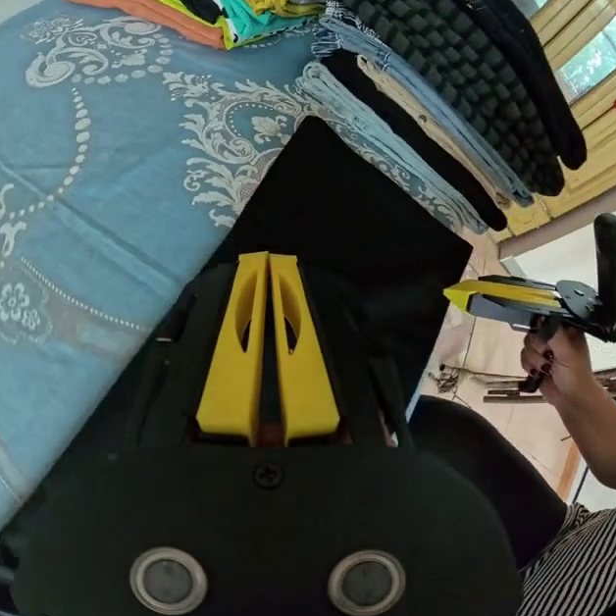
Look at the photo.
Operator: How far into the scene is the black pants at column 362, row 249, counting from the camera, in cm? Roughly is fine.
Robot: 37 centimeters
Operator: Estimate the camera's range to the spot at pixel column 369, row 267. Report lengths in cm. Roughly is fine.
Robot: 37 centimeters
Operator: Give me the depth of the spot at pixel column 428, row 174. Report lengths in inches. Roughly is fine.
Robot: 18 inches
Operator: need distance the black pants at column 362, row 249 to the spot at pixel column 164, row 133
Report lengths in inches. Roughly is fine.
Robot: 13 inches
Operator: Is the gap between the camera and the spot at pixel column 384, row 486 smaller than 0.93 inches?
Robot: No
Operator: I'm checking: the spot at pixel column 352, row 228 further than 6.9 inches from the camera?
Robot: Yes
